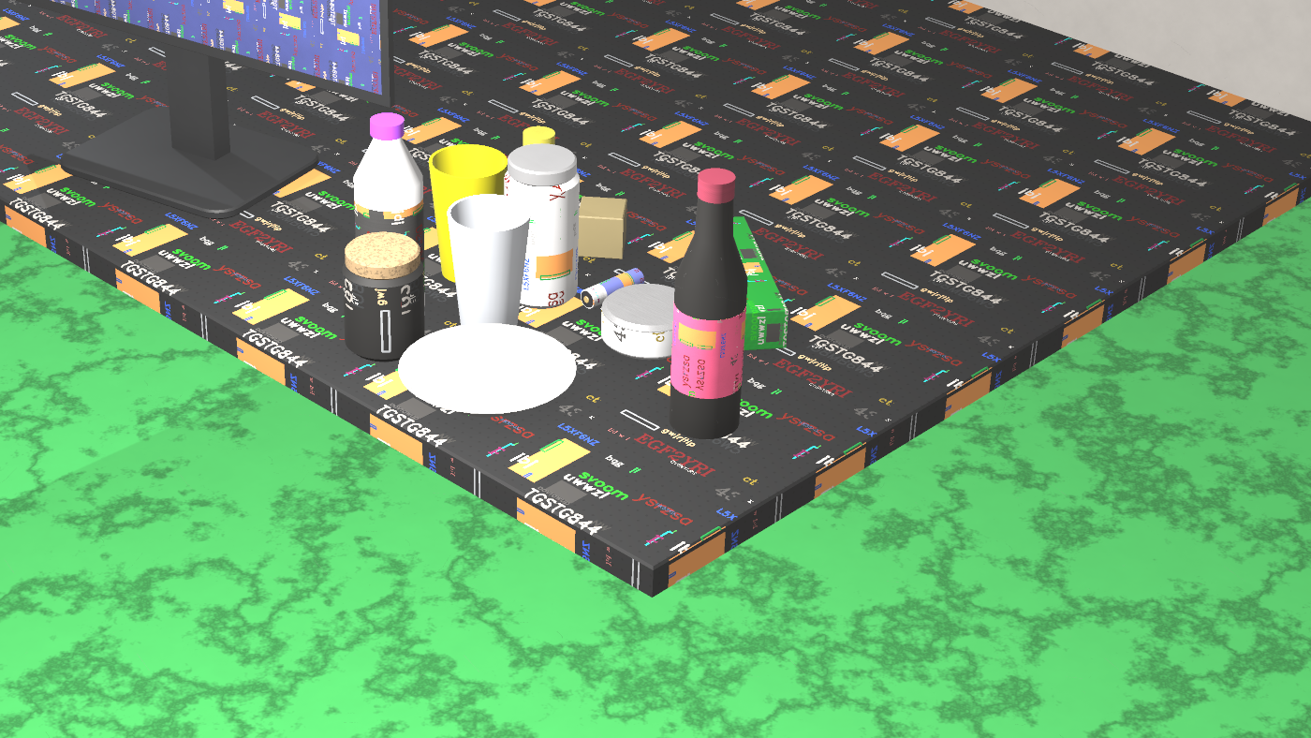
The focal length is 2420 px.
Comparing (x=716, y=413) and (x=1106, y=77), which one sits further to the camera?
(x=1106, y=77)

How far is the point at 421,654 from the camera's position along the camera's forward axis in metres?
2.905

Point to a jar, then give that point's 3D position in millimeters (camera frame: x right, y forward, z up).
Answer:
(550, 221), at (-94, 2166, 132)

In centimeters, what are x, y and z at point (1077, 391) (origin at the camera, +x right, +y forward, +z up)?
(60.8, 348.6, -3.3)

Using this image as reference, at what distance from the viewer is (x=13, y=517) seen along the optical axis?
3123 millimetres

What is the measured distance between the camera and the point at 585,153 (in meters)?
2.504

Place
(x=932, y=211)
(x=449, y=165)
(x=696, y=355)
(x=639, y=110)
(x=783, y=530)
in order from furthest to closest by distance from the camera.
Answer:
(x=783, y=530)
(x=639, y=110)
(x=932, y=211)
(x=449, y=165)
(x=696, y=355)

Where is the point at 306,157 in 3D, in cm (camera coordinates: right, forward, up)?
(-35.3, 244.9, 21.4)

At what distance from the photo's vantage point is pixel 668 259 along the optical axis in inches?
90.86

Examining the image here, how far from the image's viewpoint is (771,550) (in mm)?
3117

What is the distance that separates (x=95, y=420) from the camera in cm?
333.1

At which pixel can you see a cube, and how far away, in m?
(602,228), 2.289 m

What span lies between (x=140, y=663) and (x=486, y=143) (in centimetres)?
81.0

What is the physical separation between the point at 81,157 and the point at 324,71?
0.999ft

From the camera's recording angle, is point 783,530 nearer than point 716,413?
No

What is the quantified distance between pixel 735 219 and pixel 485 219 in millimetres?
261

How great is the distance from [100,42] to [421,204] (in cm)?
72.1

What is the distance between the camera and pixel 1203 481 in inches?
129.60

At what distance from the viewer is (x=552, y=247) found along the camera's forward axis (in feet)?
7.153
